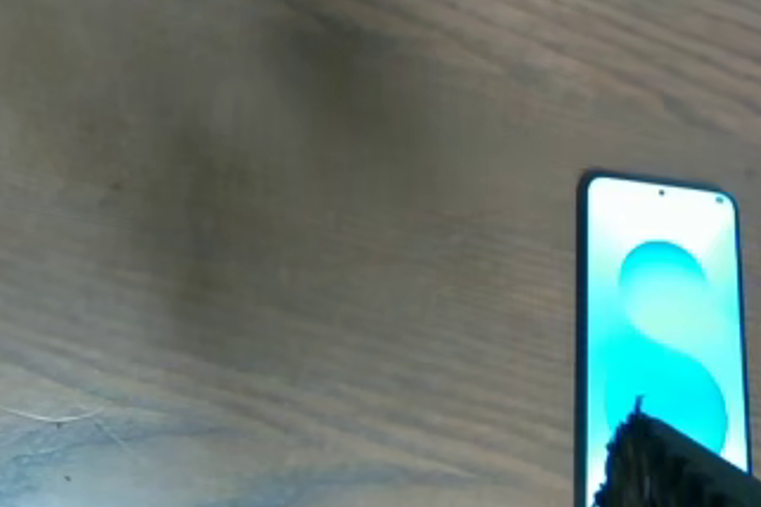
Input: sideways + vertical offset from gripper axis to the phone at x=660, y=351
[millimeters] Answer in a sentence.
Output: To line the gripper up with the phone at x=660, y=351 in its own frame, it should move 163mm to the right and 144mm down.
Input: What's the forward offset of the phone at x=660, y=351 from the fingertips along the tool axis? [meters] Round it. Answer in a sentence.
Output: The approach depth from the fingertips to the phone at x=660, y=351 is about 0.20m.
